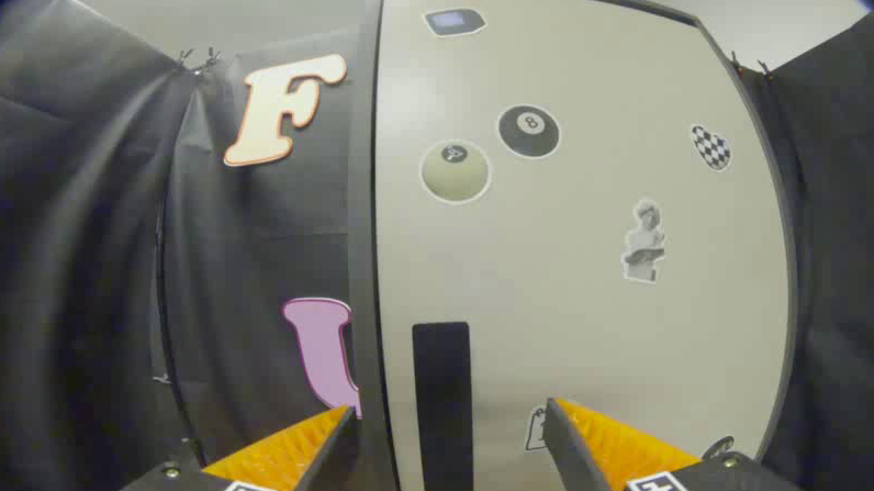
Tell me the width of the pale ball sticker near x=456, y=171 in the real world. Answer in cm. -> Approximately 3.5 cm.
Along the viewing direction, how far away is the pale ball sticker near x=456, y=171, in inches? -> Approximately 7.0 in.
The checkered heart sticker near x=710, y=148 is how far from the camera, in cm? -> Approximately 18.7 cm.
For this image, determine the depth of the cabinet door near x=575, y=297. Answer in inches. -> Approximately 6.8 in.
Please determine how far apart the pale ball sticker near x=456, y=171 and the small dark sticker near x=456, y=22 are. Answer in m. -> Approximately 0.133 m.
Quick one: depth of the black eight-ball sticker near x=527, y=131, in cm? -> Approximately 18.1 cm.
